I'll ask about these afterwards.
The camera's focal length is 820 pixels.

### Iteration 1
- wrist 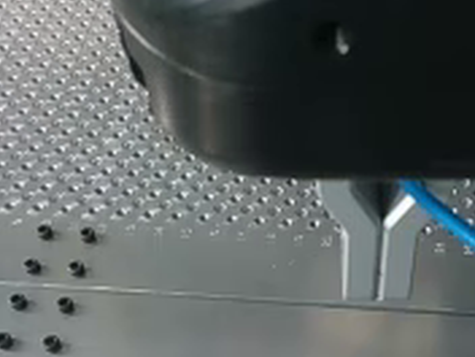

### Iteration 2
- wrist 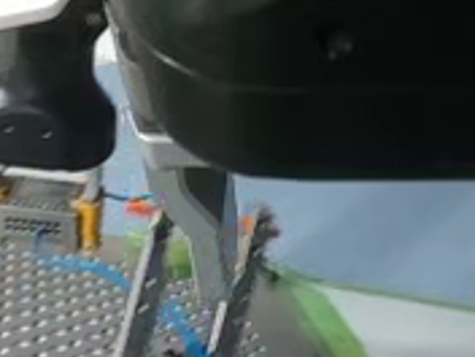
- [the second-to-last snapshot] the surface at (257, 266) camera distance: 55.8 centimetres
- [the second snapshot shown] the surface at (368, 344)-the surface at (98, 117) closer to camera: The surface at (98, 117)
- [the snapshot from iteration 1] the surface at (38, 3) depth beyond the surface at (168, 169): 15.9 centimetres
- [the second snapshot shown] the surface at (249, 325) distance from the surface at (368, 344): 9.8 centimetres
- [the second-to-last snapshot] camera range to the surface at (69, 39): 74.9 centimetres
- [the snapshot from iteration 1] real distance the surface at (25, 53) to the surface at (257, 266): 31.2 centimetres
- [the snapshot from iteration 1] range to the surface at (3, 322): 53.7 centimetres
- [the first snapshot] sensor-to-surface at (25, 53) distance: 73.7 centimetres
